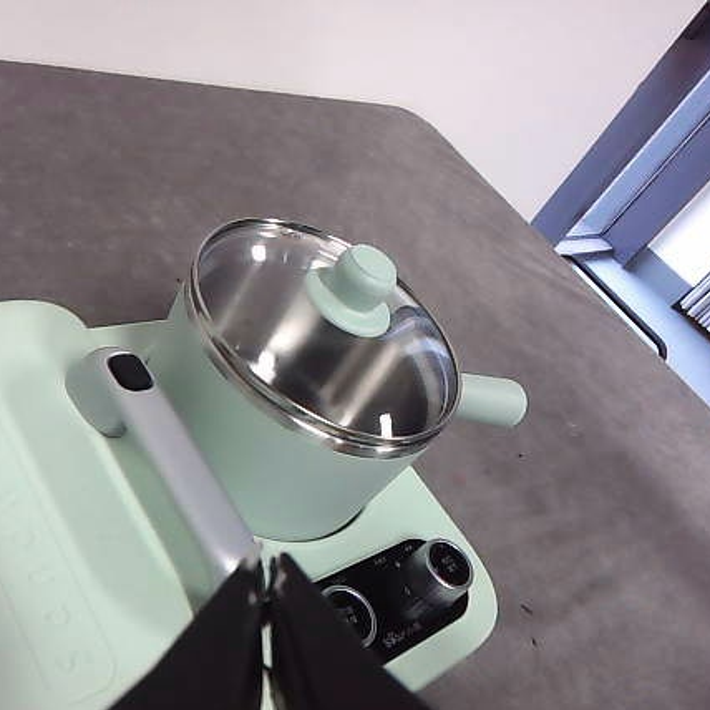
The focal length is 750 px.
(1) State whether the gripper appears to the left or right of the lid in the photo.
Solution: left
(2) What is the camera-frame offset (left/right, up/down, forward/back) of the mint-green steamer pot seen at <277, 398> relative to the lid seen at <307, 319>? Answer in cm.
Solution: left: 1.6 cm / down: 4.0 cm / back: 4.0 cm
